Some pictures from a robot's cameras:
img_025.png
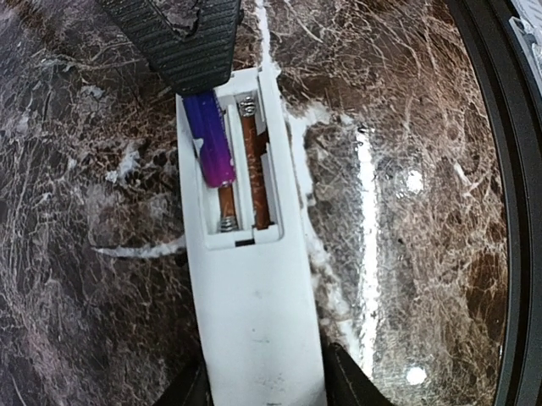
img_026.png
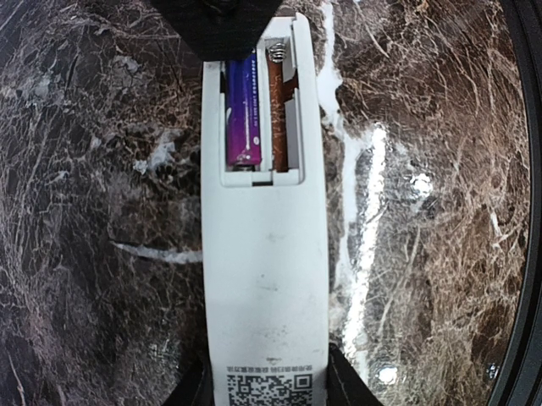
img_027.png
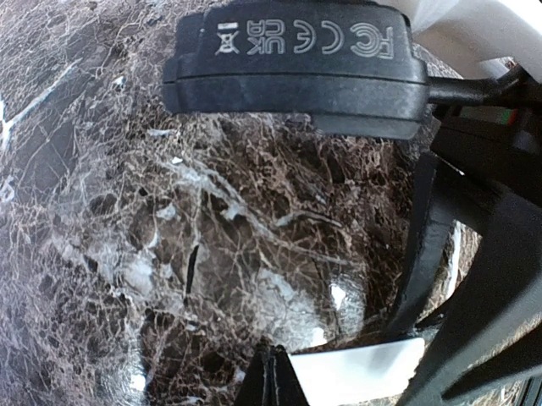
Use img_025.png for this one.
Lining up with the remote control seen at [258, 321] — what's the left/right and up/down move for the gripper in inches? Left by 0 in, then up by 1 in.
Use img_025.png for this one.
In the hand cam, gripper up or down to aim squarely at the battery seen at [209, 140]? Up.
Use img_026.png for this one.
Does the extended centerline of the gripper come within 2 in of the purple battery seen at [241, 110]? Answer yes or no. No.
